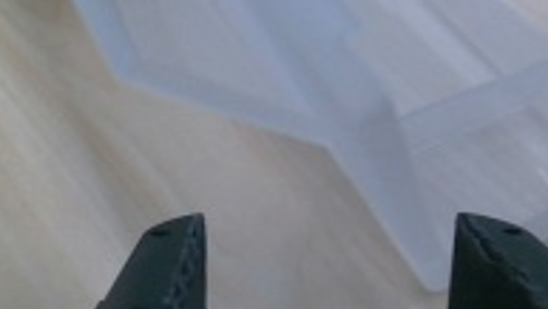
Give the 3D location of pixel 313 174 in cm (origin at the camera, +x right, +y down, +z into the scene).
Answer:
(1.2, 0.6, 17.9)

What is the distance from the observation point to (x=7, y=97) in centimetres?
19.8

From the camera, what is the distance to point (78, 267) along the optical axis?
160mm

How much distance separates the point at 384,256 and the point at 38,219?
0.312ft

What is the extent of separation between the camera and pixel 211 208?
17.2 cm

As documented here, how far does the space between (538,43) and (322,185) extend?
9.4 cm

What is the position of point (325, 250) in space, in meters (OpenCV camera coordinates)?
(0.014, 0.026, 0.163)

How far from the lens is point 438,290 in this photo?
156 millimetres

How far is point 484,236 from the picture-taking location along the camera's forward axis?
8.8 cm

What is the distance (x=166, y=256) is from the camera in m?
0.084

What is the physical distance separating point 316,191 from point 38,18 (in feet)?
0.394

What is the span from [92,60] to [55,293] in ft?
0.280

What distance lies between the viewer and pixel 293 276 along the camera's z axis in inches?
6.24

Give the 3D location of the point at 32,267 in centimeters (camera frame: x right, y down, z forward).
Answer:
(-6.3, 3.0, 15.9)

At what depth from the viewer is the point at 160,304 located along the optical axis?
71 mm

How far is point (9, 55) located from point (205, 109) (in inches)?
2.93

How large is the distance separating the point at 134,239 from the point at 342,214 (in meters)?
0.057

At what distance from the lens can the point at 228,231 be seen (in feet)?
0.548
